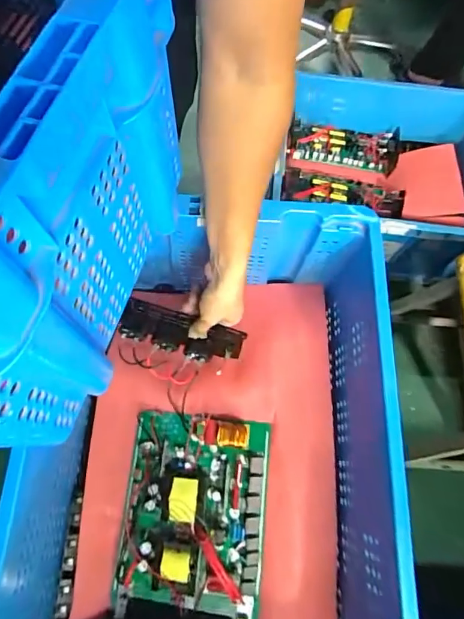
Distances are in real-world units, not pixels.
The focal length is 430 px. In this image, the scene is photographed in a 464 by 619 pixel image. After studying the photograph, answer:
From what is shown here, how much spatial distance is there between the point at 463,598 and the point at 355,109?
1330 millimetres

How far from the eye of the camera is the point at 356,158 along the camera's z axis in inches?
44.72

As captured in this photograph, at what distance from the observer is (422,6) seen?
1.37 metres

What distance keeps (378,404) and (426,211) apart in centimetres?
75.0

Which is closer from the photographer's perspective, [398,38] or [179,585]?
[179,585]

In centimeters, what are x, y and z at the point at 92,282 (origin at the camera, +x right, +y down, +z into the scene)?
(-12.2, -2.5, 37.2)

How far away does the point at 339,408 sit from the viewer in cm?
60.5

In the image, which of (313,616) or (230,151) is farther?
(313,616)

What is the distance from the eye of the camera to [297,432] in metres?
0.61

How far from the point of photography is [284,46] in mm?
315

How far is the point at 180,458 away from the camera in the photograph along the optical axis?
612mm

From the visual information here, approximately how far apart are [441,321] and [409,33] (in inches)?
39.07

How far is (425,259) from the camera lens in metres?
1.15

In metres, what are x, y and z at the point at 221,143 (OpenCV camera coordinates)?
(-0.011, -0.159, 0.397)

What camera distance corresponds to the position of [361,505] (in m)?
0.52

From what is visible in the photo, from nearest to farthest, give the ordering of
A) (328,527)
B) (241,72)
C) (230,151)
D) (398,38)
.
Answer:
(241,72) < (230,151) < (328,527) < (398,38)

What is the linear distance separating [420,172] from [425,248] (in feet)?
0.66

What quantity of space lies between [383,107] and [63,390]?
132.3cm

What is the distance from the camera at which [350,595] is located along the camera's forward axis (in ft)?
1.79

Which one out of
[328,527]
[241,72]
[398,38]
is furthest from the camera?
[398,38]

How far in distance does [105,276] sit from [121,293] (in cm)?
5.5

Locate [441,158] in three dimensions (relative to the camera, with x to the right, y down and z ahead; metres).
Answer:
(0.546, -0.397, 1.099)

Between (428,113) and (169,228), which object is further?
(428,113)
